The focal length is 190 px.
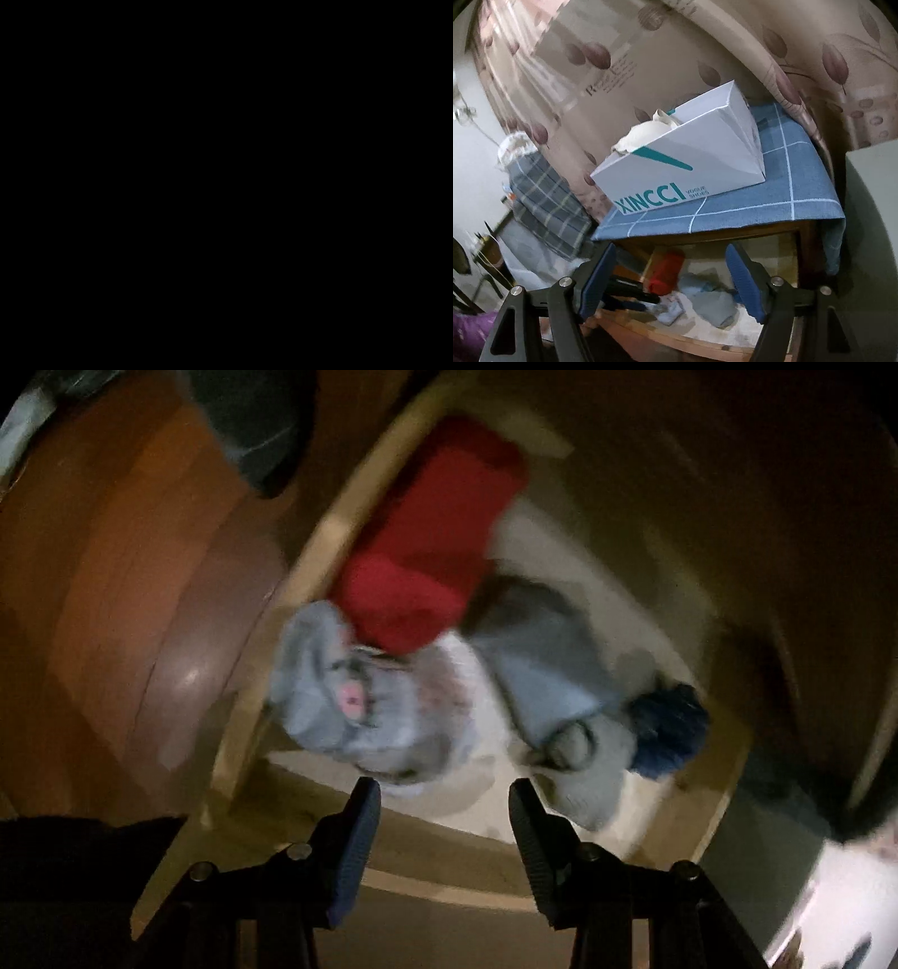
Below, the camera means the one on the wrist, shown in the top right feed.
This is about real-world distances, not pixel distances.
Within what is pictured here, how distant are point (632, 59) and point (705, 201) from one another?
499mm

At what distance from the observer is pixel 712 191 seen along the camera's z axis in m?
0.268

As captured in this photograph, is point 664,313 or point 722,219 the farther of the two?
point 664,313

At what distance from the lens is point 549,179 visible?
1.014 m

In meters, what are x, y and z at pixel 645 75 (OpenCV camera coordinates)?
(-0.092, -0.339, 0.520)

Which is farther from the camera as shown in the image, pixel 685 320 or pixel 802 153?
pixel 685 320

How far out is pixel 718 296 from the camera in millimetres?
321

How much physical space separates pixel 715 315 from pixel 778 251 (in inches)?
7.87

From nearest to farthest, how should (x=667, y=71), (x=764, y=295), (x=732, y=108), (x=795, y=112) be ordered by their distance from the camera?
(x=764, y=295)
(x=732, y=108)
(x=795, y=112)
(x=667, y=71)

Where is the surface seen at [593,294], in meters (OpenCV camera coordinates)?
(-0.037, 0.050, 0.066)

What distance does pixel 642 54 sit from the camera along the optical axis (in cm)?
46.2

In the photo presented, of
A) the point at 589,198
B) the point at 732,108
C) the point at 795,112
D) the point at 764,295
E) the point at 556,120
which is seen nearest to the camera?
the point at 764,295

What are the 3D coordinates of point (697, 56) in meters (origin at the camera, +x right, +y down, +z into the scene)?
(0.062, -0.344, 0.424)

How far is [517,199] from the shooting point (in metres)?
0.863

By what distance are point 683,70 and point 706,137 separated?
372mm

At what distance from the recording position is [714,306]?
0.302 meters

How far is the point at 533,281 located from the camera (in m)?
0.721

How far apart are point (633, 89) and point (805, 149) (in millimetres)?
551

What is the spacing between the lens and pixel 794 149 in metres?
0.239

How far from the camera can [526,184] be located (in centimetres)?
90.8

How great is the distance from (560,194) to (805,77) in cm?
132.7

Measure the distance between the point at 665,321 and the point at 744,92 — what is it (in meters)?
0.637

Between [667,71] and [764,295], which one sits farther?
[667,71]
